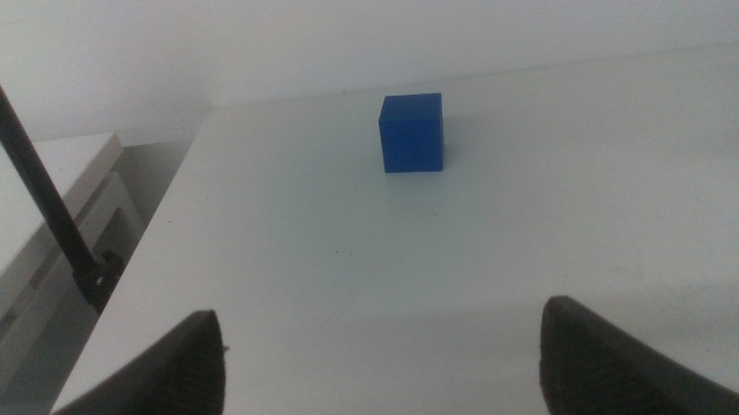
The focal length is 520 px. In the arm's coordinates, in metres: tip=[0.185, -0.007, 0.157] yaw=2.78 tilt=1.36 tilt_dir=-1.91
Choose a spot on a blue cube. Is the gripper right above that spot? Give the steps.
Blue cube: at (411, 127)
Where the gripper would land: below the picture
Offset right in the picture ~ 0.023 m
Offset up in the picture ~ 0.290 m
Picture right, in the arm's axes = (cos(yaw), sin(yaw)) = (cos(2.78), sin(2.78)) = (-0.935, 0.354)
Picture up, in the arm's axes = (-sin(yaw), cos(yaw)) = (-0.354, -0.935)
Move = offset right * picture right + offset up * picture up = 0.023 * (-0.935, 0.354) + 0.290 * (-0.354, -0.935) = (-0.124, -0.263) m
Goal = tip + move = (0.185, -0.007) + (-0.124, -0.263) = (0.061, -0.270) m
Distance to move = sqrt((-0.124)**2 + (-0.263)**2) = 0.291 m
Lined up (within 0.02 m)? 0.291 >= 0.02, so no
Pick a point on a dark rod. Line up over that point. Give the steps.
Dark rod: at (65, 238)
Where the gripper would land: below the picture
Offset right in the picture ~ -0.262 m
Offset up in the picture ~ 0.260 m
Picture right, in the arm's axes = (cos(yaw), sin(yaw)) = (cos(2.78), sin(2.78)) = (-0.935, 0.354)
Picture up, in the arm's axes = (-sin(yaw), cos(yaw)) = (-0.354, -0.935)
Move = offset right * picture right + offset up * picture up = -0.262 * (-0.935, 0.354) + 0.260 * (-0.354, -0.935) = (0.153, -0.336) m
Goal = tip + move = (0.185, -0.007) + (0.153, -0.336) = (0.338, -0.343) m
Distance to move = sqrt(0.153**2 + (-0.336)**2) = 0.369 m
Already lined up (within 0.02 m)? 0.369 >= 0.02, so no
